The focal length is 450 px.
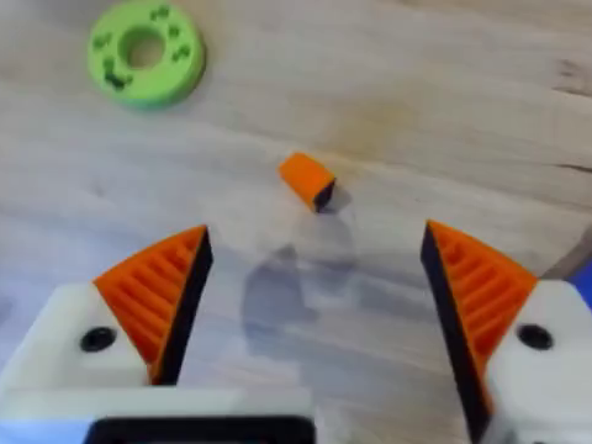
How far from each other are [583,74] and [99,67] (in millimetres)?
384

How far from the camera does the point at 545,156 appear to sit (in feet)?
1.145

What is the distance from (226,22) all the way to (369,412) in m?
0.332

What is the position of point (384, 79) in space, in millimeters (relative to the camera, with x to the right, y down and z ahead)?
(71, -116, 362)

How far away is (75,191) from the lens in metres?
0.366

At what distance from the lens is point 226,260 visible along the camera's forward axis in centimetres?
35.6

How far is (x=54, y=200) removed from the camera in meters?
0.367

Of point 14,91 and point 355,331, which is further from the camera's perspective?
point 14,91

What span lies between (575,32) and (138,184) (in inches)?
14.69

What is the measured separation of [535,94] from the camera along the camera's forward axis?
13.92 inches

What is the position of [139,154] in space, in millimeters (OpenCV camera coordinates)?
(-125, -54, 367)

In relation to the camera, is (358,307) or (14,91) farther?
(14,91)

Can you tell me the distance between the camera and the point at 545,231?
0.345 metres

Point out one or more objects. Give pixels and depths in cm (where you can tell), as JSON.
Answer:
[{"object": "bright green ring", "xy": [144, 49]}, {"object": "small orange wedge", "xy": [307, 179], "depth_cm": 27.5}]

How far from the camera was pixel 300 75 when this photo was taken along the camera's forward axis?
0.366 m

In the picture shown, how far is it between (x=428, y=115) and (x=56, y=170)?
30.3cm

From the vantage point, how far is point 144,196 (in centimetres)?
36.3
